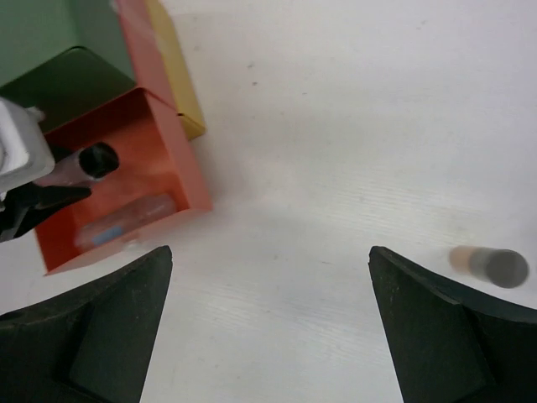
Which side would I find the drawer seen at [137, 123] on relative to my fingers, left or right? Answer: left
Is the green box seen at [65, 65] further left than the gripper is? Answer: Yes
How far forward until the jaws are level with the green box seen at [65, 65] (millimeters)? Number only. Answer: 177
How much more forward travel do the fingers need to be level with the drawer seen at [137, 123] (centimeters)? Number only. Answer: 25.4
